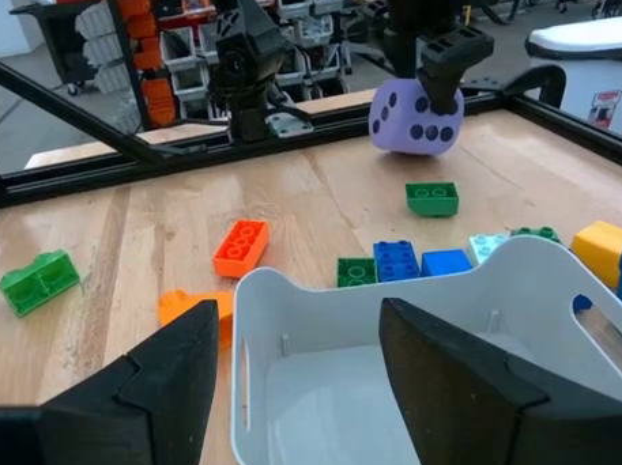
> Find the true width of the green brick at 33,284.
3.6 centimeters wide.
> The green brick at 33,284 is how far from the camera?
Roughly 39.7 centimeters.
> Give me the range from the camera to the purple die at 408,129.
It's about 48.6 centimeters away.
